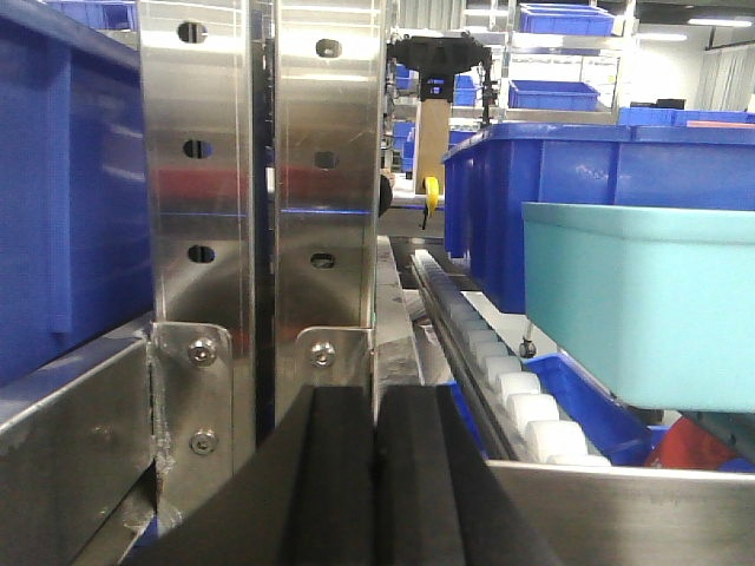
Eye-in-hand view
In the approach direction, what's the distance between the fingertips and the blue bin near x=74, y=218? Looks like 7 in.
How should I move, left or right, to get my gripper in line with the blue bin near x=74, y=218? Going by the photo, left.
